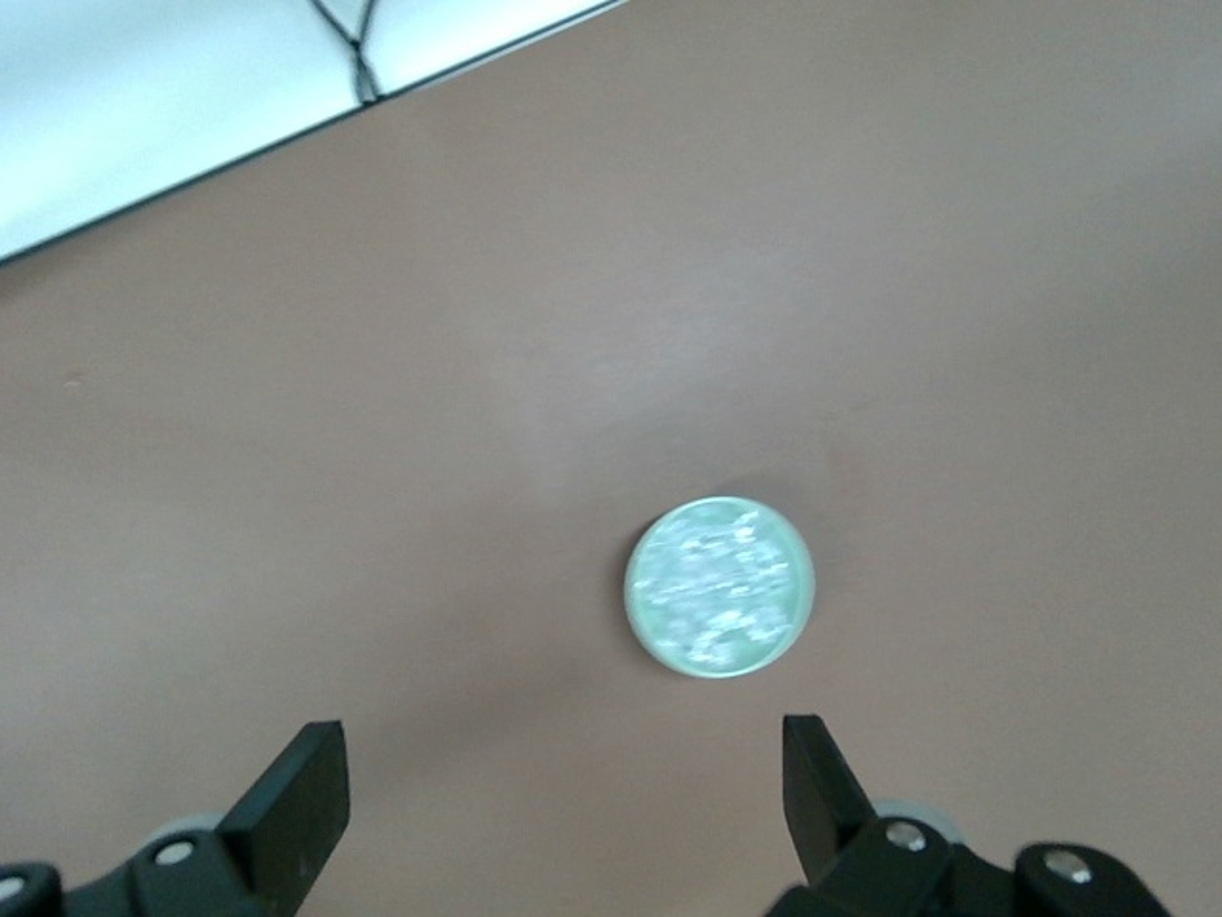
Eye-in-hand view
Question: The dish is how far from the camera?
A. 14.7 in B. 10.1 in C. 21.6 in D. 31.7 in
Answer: C

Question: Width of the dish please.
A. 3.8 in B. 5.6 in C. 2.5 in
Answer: B

